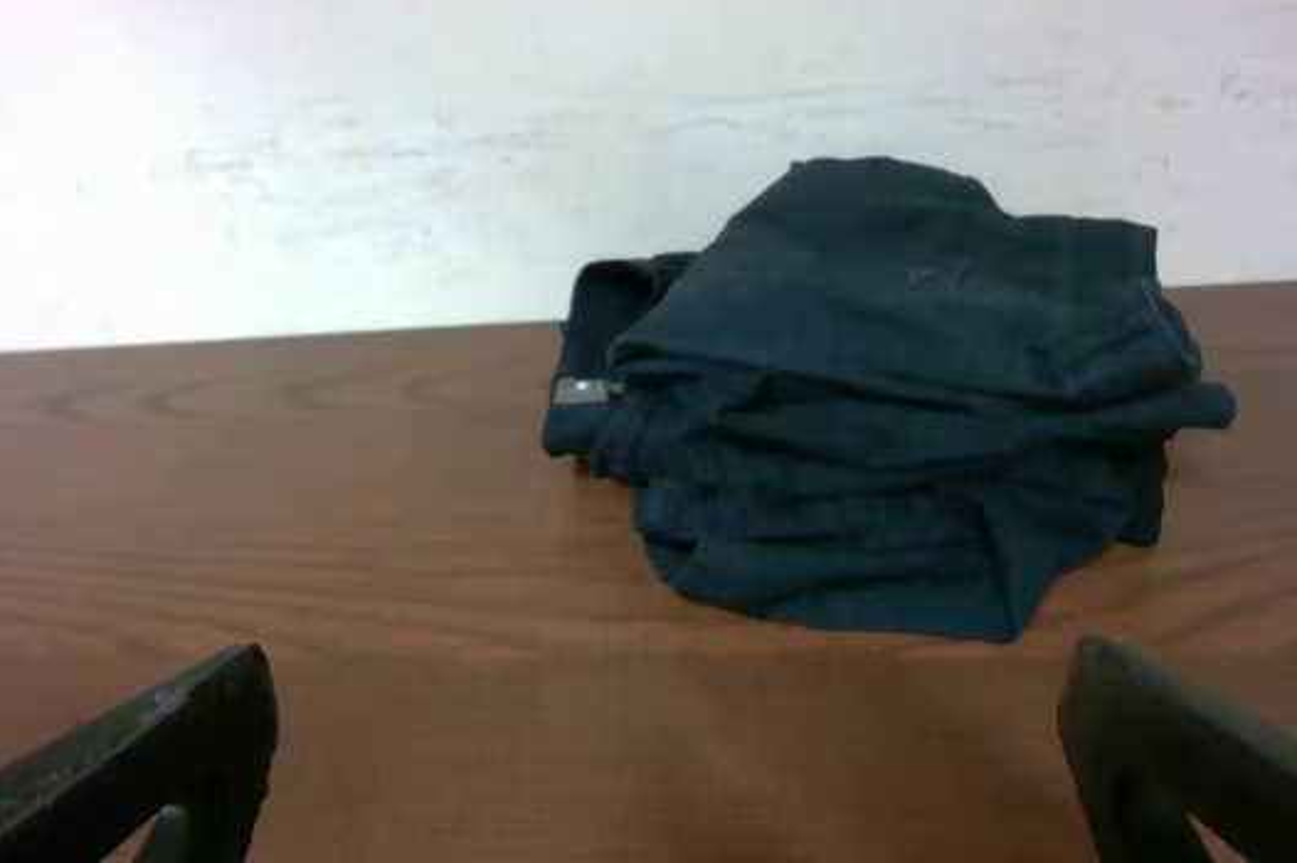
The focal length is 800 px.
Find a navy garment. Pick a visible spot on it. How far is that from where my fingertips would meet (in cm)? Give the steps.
Where the fingertips would meet: pixel (658, 709), depth ≈ 9.5 cm
Navy garment: pixel (883, 390), depth ≈ 34.0 cm
Ahead = object depth - fingertip depth = 34.0 - 9.5 = 24.5 cm
Right of the fingertips ≈ 9.5 cm
Down from the fingertips ≈ -4.5 cm
Distance = sqrt(ahead^2 + right^2 + down^2) = sqrt(24.5^2 + 9.5^2 + (-4.5)^2) = 26.7 cm
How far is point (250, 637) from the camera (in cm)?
35.5
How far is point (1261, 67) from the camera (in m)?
0.50
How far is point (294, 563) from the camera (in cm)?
39.9
